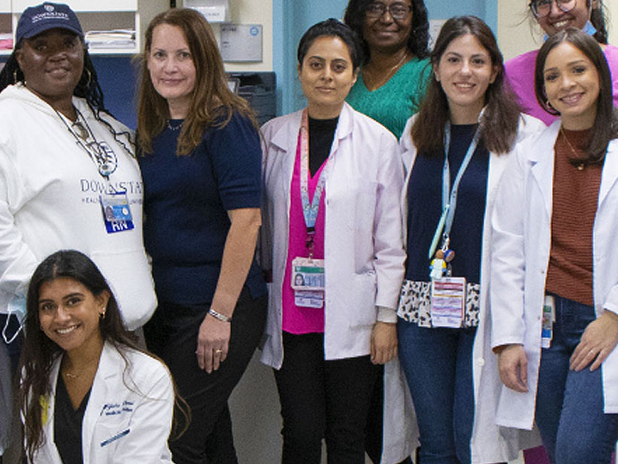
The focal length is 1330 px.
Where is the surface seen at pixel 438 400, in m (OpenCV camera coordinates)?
(0.32, 0.42, 3.37)

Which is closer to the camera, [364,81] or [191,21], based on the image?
[191,21]

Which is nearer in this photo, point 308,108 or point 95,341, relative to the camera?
point 95,341

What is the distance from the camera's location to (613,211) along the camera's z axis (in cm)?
308

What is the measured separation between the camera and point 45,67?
3.17 meters

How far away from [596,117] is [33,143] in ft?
4.30

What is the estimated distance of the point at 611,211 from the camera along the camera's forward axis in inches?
121

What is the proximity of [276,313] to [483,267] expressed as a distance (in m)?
0.54

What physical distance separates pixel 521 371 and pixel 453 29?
0.84m

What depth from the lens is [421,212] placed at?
3.40 m

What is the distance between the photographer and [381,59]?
12.5ft

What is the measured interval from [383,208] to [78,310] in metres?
0.91

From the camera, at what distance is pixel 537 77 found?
3271 mm

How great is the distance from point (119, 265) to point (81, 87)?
1.77 ft

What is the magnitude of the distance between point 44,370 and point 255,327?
23.8 inches

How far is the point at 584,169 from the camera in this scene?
3.15 meters

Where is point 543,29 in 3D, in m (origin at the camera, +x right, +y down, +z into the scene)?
(0.65, -0.57, 3.80)

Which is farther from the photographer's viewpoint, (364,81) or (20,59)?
(364,81)

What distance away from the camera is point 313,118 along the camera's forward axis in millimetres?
3479

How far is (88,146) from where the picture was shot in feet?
10.4

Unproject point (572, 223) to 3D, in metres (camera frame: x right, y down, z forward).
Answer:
(0.60, -0.02, 3.15)
